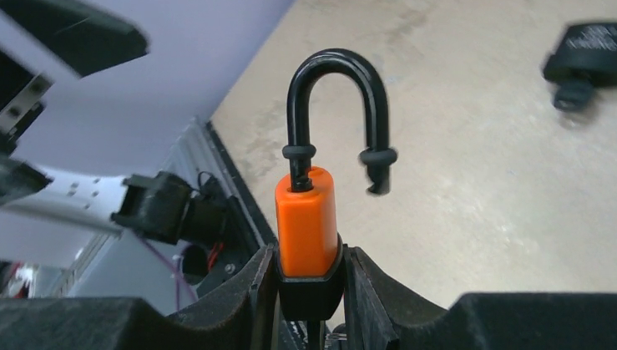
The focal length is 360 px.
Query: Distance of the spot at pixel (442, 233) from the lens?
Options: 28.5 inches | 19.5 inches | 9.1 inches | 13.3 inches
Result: 13.3 inches
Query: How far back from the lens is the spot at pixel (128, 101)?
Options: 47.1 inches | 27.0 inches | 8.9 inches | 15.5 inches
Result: 27.0 inches
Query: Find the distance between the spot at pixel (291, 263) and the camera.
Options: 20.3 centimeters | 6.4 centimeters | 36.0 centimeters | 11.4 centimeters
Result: 11.4 centimeters
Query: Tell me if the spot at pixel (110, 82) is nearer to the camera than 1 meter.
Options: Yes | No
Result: Yes
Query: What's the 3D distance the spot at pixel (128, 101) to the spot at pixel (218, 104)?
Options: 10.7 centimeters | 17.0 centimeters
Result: 17.0 centimeters
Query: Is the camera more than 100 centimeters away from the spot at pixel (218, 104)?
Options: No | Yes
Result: No
